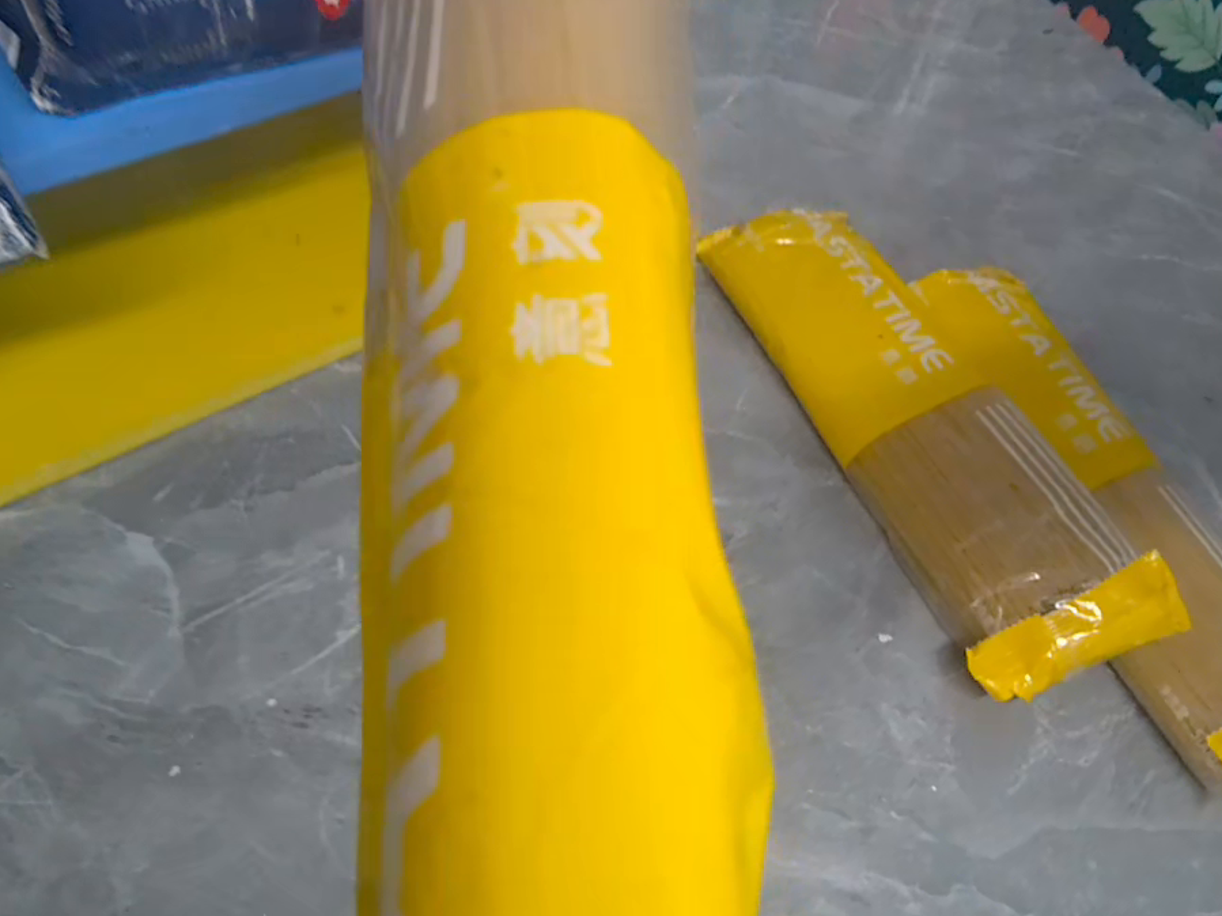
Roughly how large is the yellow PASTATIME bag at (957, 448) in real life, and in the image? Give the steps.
Physical size ≈ 25.7 cm
Edges: (802, 211), (1098, 664)
Apparent size = √((1098 - 802)² + (664 - 211)²) = 541 px
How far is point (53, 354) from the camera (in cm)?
41.9
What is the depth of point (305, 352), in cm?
43.5
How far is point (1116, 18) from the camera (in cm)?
73.9
